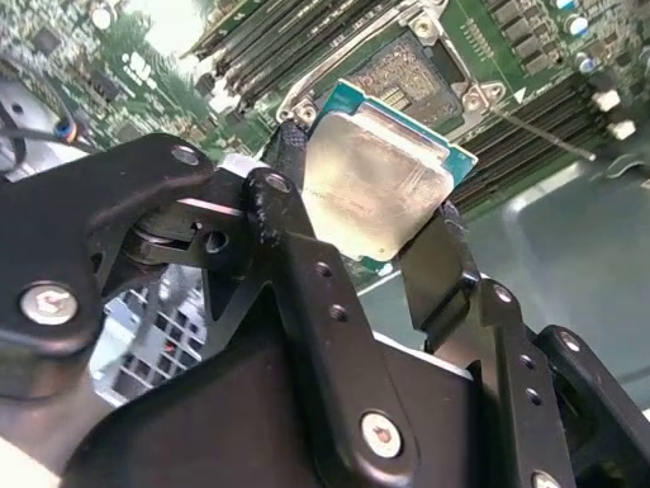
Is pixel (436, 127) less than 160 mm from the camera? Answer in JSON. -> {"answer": false}
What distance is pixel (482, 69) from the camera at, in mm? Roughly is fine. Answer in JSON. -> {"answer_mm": 244}
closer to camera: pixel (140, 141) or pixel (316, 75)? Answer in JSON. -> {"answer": "pixel (140, 141)"}
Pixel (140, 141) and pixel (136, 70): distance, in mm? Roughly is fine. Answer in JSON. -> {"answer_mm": 174}
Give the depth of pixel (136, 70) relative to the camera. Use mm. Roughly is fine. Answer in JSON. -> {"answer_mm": 250}
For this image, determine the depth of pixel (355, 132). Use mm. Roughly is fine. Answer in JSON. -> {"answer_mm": 132}
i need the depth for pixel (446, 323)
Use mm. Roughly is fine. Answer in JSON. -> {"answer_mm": 123}
